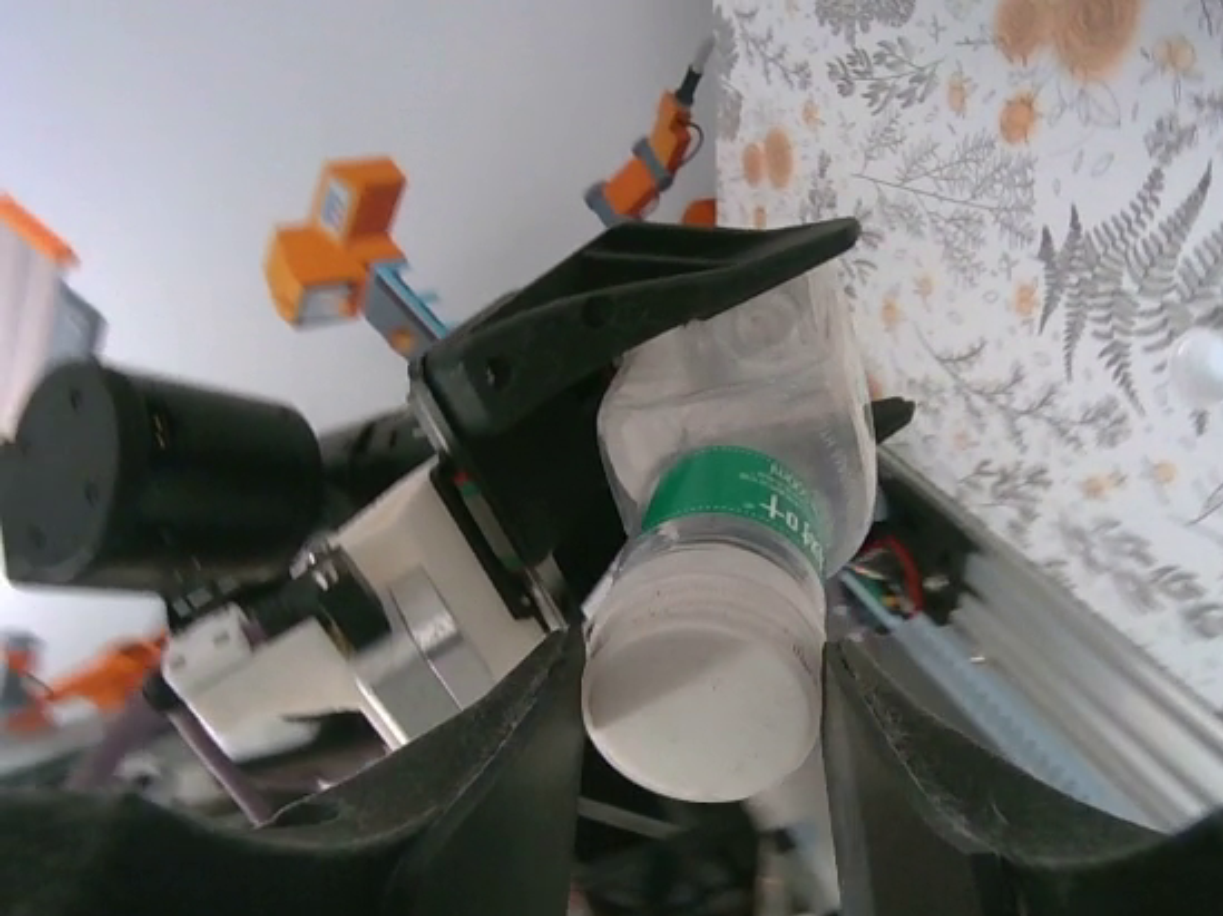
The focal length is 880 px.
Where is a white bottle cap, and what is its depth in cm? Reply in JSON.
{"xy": [705, 636], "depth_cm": 13.2}
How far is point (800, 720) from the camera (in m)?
0.138
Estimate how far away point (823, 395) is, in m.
0.199
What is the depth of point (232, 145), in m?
0.600
